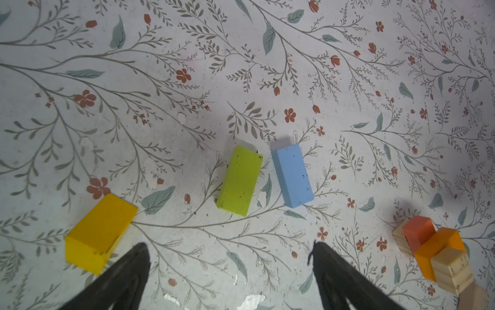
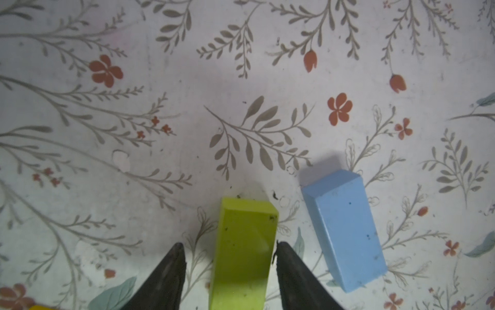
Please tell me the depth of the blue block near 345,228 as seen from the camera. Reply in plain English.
Relative to the camera, the blue block near 345,228 sits at a depth of 0.095 m.
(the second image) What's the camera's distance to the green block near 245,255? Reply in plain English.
The z-distance from the camera to the green block near 245,255 is 0.090 m.
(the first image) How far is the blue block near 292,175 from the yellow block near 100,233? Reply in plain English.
Measured point to point, the blue block near 292,175 and the yellow block near 100,233 are 0.176 m apart.
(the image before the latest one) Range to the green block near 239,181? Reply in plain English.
The depth at the green block near 239,181 is 0.172 m.
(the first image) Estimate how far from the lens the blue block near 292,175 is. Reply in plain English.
The blue block near 292,175 lies at roughly 0.187 m from the camera.
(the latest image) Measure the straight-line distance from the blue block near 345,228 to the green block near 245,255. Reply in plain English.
The Euclidean distance from the blue block near 345,228 to the green block near 245,255 measures 0.057 m.
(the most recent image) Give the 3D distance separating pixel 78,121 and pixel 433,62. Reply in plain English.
Measured point to point, pixel 78,121 and pixel 433,62 are 0.204 m apart.
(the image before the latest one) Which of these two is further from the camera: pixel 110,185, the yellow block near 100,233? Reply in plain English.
Ranking pixel 110,185 and the yellow block near 100,233 by depth, the farther comes out as pixel 110,185.
